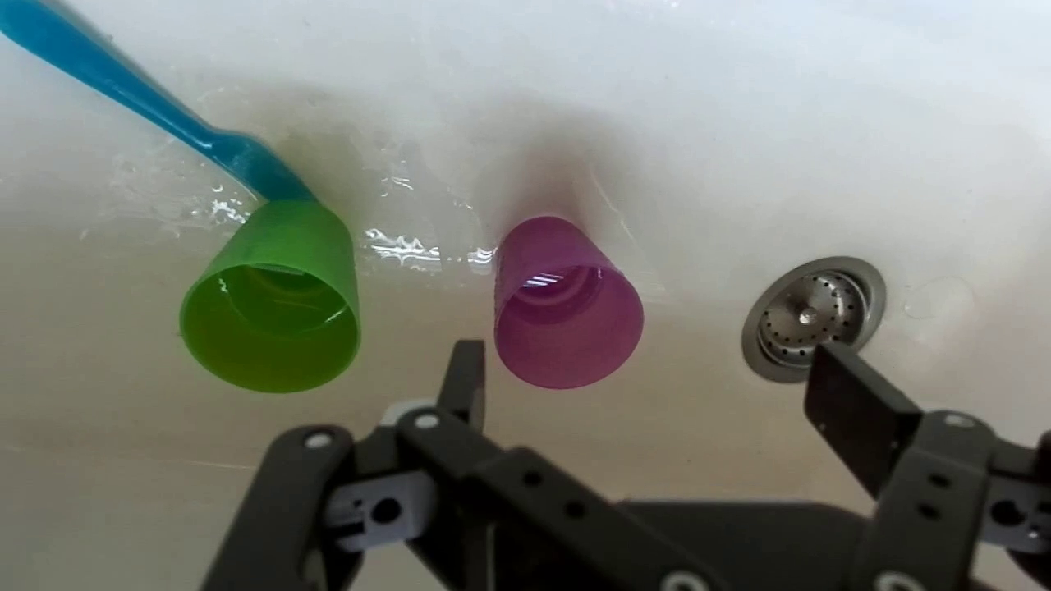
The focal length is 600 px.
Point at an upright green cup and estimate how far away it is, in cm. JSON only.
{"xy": [270, 328], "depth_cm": 31.8}
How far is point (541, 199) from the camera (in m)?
0.358
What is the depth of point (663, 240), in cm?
38.5
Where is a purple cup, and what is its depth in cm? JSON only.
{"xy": [566, 328], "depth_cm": 34.3}
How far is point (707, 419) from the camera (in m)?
0.474
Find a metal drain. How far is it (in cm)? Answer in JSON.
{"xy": [812, 317], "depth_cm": 43.6}
